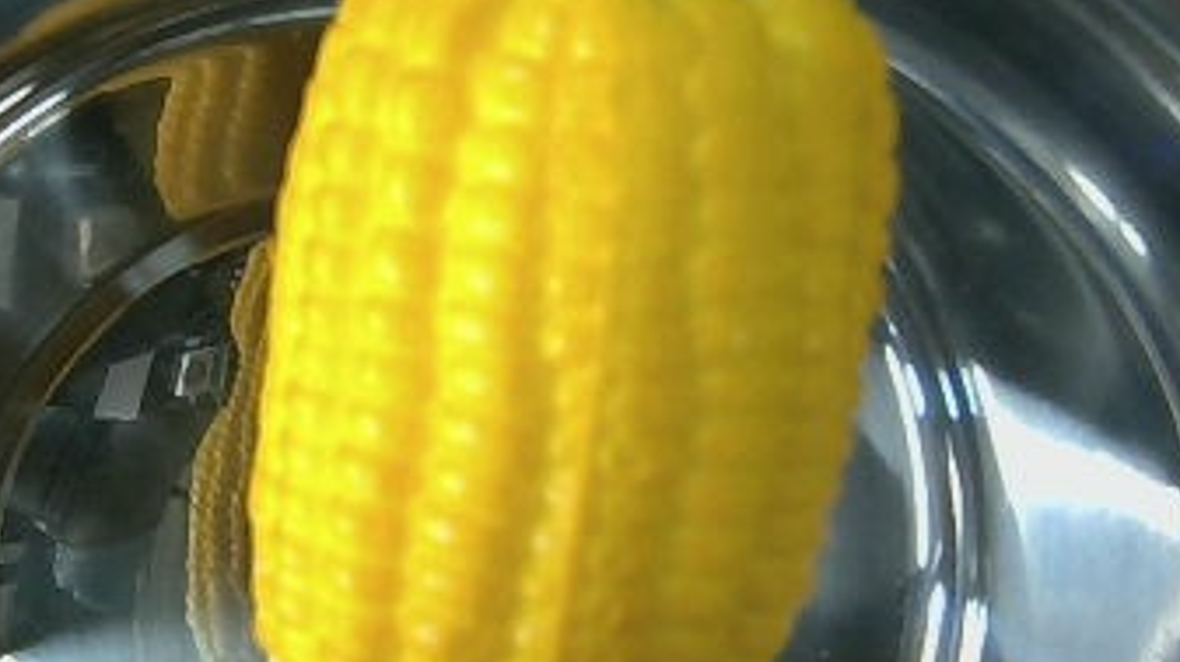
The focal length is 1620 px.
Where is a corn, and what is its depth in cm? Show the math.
Location: (590, 183)
Edges: (261, 425), (820, 537)
Apparent size = √((820 - 261)² + (537 - 425)²) = 570 px
Actual size ≈ 4.8 cm
Depth = focal length × actual size / apparent size = 1620 × 4.8 / 570 = 13.6 cm
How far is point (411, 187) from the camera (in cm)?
13.0
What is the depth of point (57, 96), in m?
0.20
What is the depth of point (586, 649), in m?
0.13
